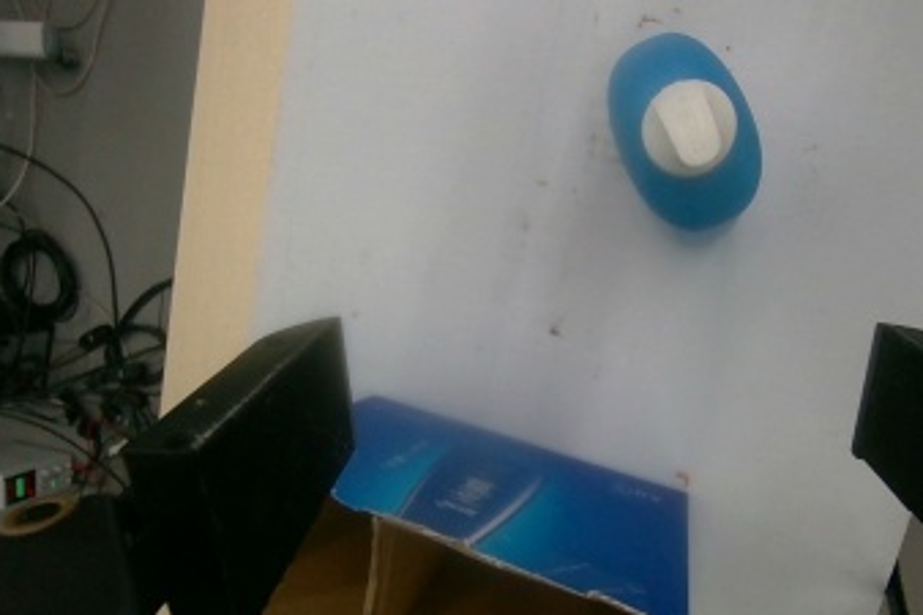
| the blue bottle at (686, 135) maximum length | 7.8 centimetres |
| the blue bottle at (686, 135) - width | 4.9 centimetres |
